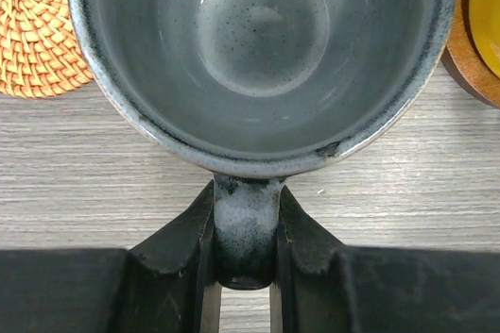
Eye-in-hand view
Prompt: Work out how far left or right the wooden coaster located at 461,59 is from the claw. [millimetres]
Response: Roughly 93 mm to the right.

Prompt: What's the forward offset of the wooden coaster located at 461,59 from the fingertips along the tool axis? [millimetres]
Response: The wooden coaster located at 461,59: 46 mm.

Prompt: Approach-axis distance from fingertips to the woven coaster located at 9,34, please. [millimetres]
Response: 61 mm forward.

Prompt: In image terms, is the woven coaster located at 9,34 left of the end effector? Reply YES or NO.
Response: YES

